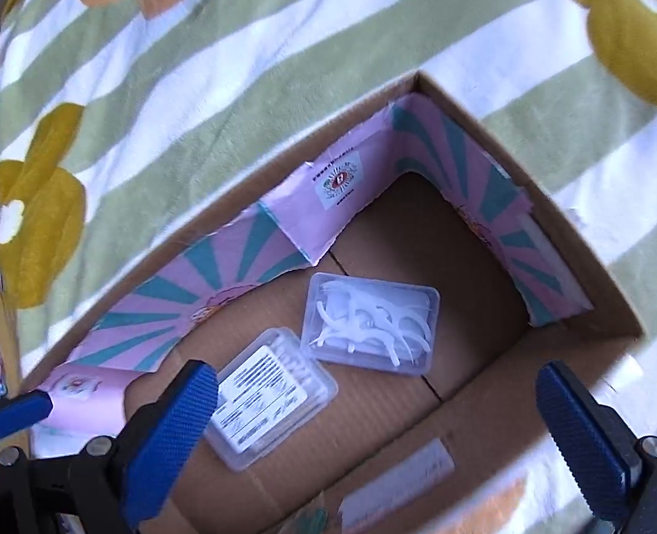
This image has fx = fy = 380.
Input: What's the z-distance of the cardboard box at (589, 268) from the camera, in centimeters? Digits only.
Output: 13
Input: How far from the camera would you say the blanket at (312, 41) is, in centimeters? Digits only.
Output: 27
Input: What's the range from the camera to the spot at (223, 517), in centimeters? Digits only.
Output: 23
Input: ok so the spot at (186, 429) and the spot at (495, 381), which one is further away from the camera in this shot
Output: spot at (495, 381)
